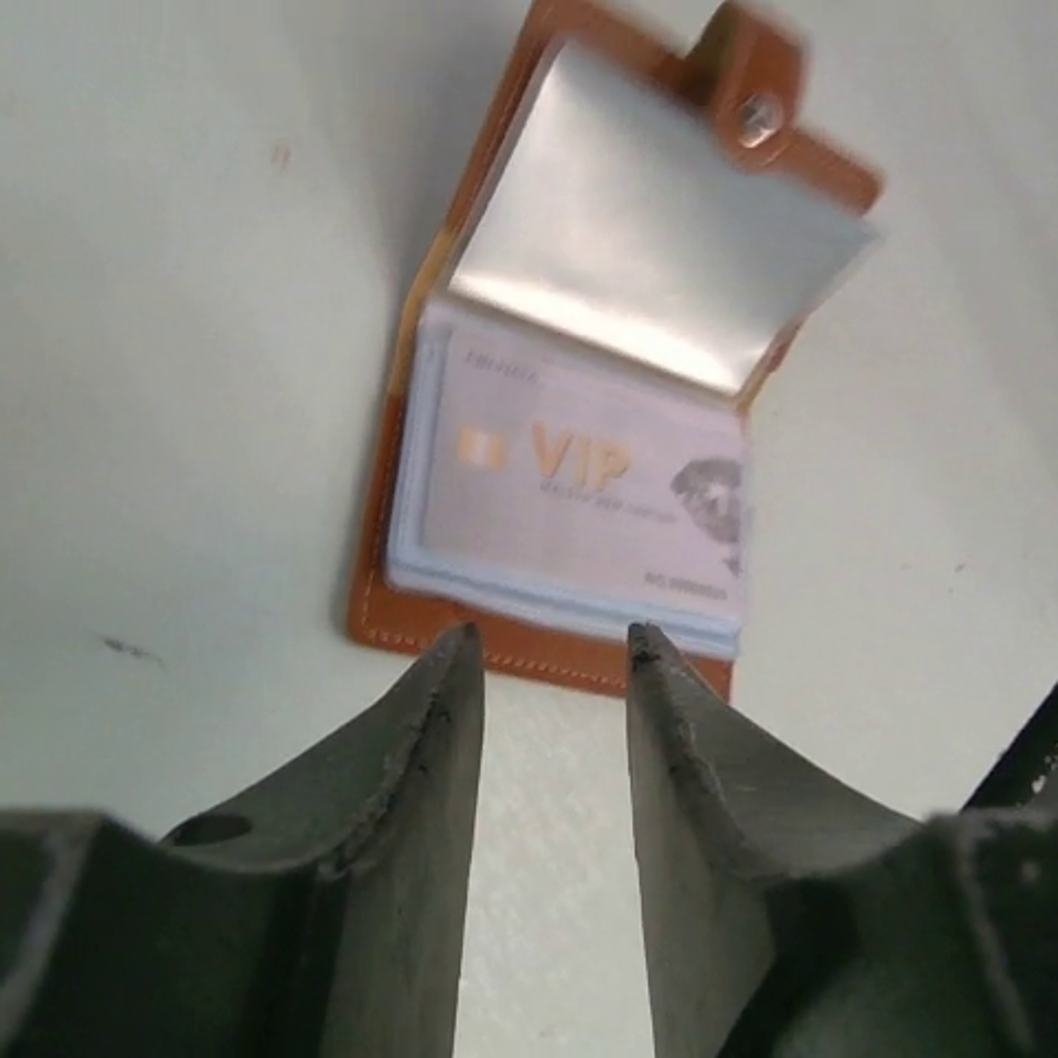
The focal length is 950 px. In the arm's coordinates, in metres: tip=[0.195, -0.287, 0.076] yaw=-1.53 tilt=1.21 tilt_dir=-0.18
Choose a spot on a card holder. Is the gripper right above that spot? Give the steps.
Card holder: pixel (607, 186)
Where the gripper would land: (400, 687)
Gap right in the image: about 0.027 m
Gap up in the image: about 0.106 m
Image right, in the arm's axes = (cos(yaw), sin(yaw)) = (cos(-1.53), sin(-1.53)) = (0.041, -0.999)
Image up, in the arm's axes = (-sin(yaw), cos(yaw)) = (0.999, 0.041)
Move = gap right * image right + gap up * image up = 0.027 * (0.041, -0.999) + 0.106 * (0.999, 0.041) = (0.107, -0.023) m
Goal = tip + move = (0.195, -0.287) + (0.107, -0.023) = (0.302, -0.310) m
Distance to move = sqrt(0.107^2 + (-0.023)^2) = 0.109 m
Lined up (within 0.02 m)? 0.109 >= 0.02, so no
